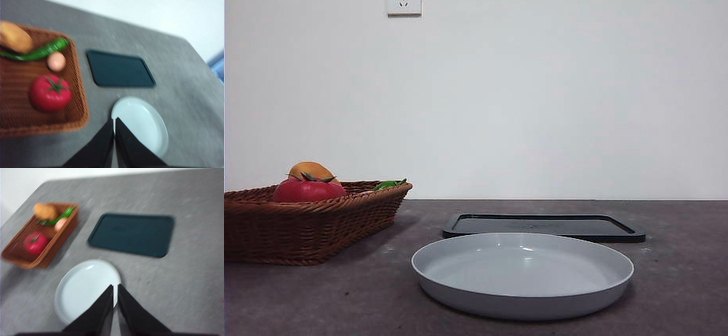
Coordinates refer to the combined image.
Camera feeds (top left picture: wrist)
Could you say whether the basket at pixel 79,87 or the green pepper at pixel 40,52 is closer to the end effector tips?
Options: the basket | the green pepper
the basket
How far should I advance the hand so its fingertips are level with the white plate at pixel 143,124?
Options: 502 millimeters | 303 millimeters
303 millimeters
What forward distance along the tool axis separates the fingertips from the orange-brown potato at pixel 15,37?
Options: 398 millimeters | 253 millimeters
253 millimeters
